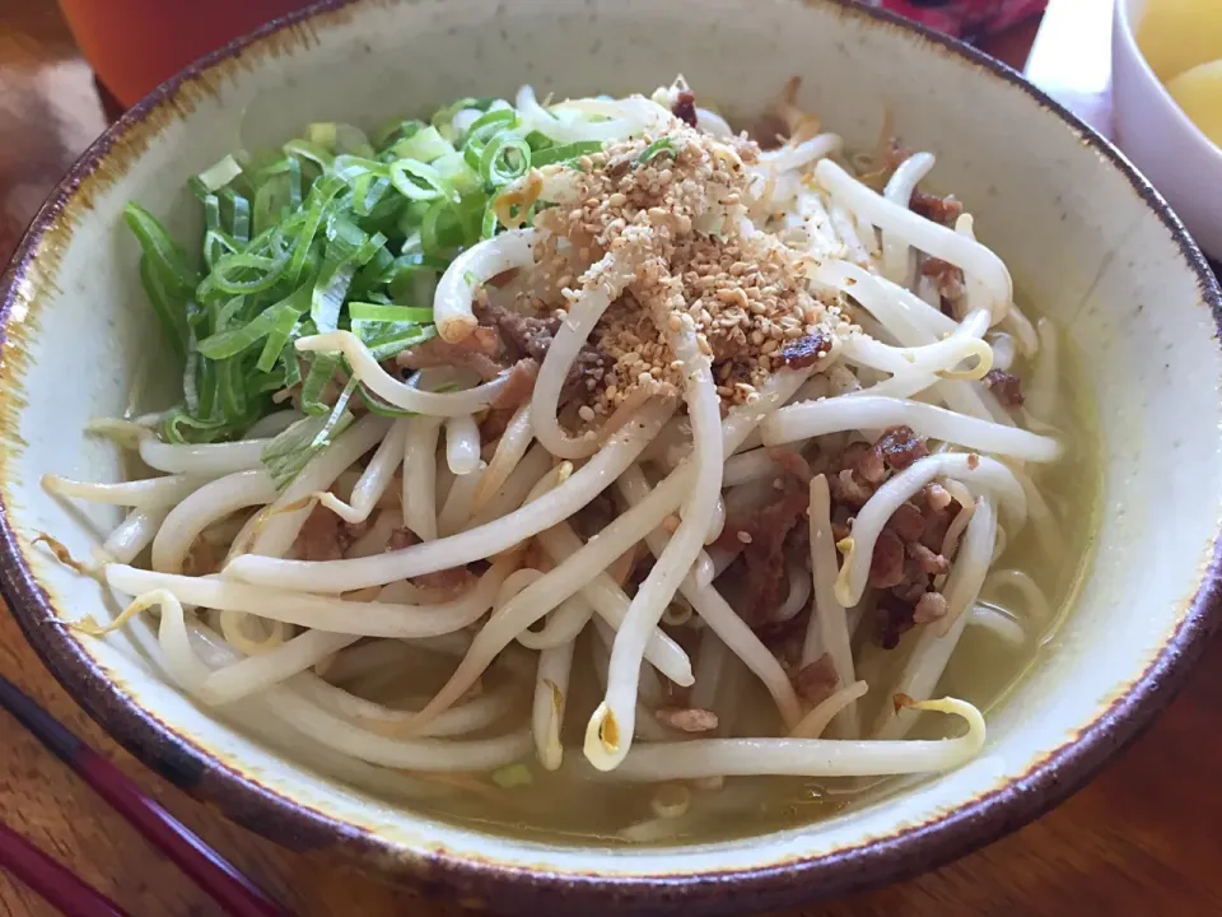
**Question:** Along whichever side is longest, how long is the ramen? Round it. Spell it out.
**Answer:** Fifteen centimetres

